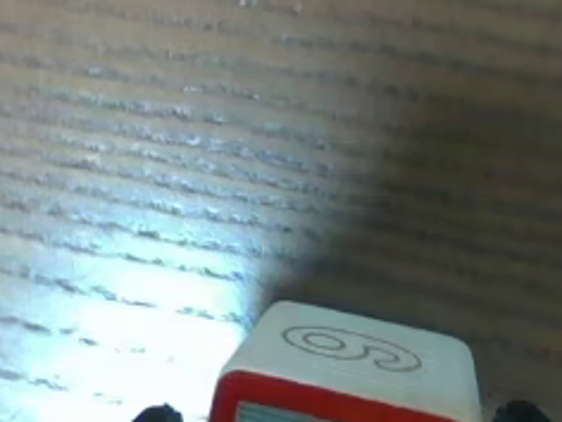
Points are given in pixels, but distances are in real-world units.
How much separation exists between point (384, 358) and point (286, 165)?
0.032 m

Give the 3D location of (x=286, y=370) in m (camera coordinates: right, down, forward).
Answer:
(0.001, 0.018, 0.088)

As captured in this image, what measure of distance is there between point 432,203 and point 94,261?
52mm

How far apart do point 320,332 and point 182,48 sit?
4.6 centimetres

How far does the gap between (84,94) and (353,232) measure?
0.046m

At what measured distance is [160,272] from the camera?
11.9cm

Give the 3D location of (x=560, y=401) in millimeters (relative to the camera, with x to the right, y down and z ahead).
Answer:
(40, 27, 110)

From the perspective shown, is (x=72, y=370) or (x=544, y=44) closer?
(x=544, y=44)

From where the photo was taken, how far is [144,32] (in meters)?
0.115

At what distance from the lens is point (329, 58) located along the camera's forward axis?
11.0cm

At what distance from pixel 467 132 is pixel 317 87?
0.073 feet

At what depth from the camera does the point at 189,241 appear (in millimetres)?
118

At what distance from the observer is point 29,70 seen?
4.71 inches

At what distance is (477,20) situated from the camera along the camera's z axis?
4.15 inches

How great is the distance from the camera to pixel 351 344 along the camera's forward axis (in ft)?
0.328

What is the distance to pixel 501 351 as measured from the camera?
11.1 cm

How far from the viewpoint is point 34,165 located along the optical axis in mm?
121

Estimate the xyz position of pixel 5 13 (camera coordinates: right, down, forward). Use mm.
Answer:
(-42, -30, 119)

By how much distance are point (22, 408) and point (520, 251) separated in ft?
0.267
